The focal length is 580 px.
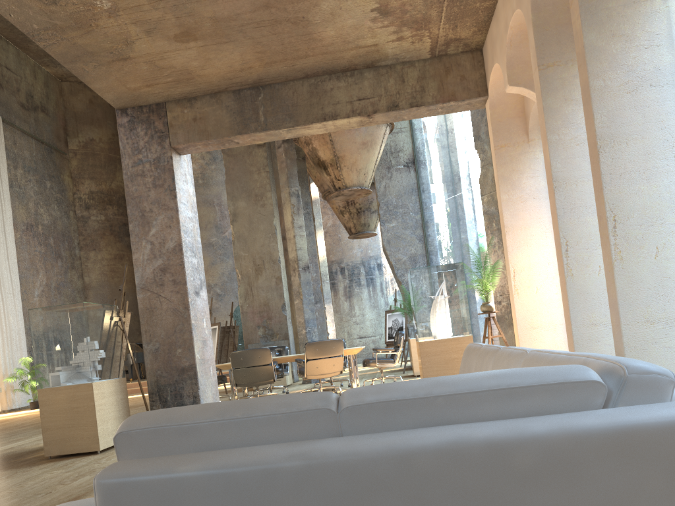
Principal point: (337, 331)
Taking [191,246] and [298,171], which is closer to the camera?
[191,246]

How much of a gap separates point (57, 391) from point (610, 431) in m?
5.85

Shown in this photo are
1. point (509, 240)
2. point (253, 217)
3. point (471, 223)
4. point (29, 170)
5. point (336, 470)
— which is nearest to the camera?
point (336, 470)

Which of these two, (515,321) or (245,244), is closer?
(515,321)

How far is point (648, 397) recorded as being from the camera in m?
1.22

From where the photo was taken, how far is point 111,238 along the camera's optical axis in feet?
71.4

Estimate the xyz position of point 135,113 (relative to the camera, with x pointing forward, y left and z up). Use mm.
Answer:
(6778, 2364, 2548)

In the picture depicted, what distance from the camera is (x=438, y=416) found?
4.11 feet

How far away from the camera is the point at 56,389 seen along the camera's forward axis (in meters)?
5.88

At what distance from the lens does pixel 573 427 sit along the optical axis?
1.12 meters

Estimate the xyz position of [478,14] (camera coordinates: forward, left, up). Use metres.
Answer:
(5.67, -1.38, 3.11)

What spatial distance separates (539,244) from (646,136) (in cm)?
291

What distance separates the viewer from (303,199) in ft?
48.0

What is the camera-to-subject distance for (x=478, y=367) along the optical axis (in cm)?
291

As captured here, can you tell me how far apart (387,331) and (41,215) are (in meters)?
12.1

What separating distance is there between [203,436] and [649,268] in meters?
3.17

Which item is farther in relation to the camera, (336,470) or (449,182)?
(449,182)

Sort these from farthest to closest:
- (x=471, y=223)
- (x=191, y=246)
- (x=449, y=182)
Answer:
(x=449, y=182) > (x=471, y=223) > (x=191, y=246)

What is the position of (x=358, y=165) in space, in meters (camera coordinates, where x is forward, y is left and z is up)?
(10.85, -0.40, 3.10)

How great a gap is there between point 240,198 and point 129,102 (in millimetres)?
7133

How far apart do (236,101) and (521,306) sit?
3990mm

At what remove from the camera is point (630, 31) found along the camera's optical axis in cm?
352

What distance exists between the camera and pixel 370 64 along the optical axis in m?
6.43
